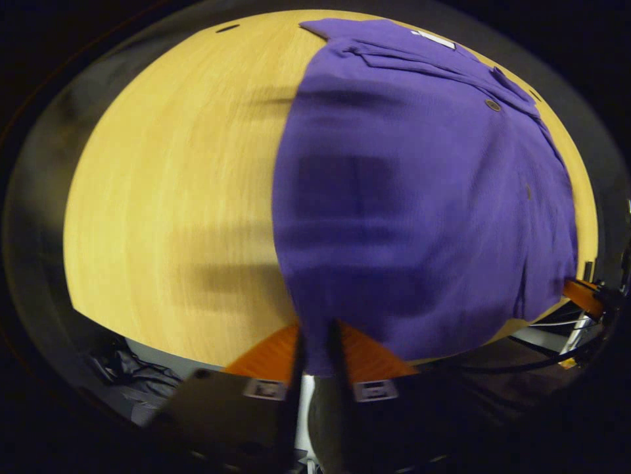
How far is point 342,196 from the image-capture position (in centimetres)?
14.1

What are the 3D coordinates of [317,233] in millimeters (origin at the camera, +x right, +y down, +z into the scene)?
(1, -3, 141)

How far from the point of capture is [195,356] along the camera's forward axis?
0.14 m

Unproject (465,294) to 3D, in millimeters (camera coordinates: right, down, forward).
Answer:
(119, 51, 130)

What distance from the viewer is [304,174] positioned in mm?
147

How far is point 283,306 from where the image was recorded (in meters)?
0.14

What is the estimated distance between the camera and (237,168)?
14.9 cm

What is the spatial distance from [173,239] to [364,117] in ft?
0.64

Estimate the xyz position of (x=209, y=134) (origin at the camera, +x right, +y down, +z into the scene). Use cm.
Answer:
(-9.8, -10.7, 15.5)

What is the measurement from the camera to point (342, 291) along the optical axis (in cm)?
13.9

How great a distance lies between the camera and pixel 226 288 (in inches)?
5.63

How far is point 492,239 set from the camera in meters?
0.13

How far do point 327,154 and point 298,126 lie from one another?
41 mm

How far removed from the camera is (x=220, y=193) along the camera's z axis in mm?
149

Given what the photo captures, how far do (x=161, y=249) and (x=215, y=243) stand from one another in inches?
2.44

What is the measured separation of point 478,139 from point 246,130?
0.722 feet

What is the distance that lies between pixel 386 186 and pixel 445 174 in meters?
0.06

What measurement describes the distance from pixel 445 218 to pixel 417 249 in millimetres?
36
